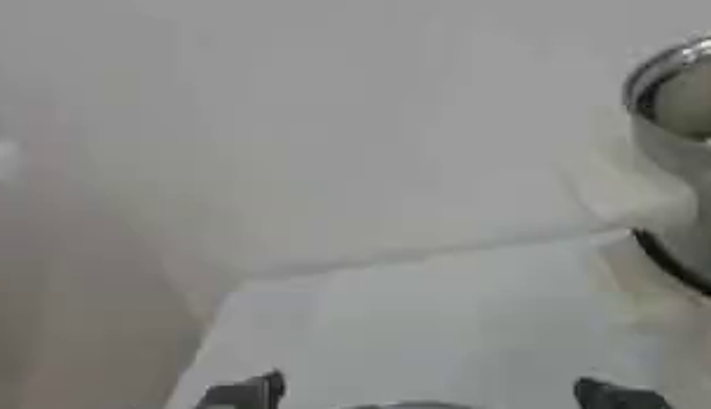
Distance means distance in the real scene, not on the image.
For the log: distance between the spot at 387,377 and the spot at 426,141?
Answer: About 24.7 cm, straight-line.
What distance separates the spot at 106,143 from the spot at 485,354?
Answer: Approximately 45.5 cm.
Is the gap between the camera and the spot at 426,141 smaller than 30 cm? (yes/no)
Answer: no
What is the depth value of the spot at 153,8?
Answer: About 74.9 cm.
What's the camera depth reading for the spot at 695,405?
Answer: 40.3 cm from the camera.
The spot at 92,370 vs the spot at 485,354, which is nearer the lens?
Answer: The closer one is the spot at 485,354.
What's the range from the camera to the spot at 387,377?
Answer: Around 60.8 cm.
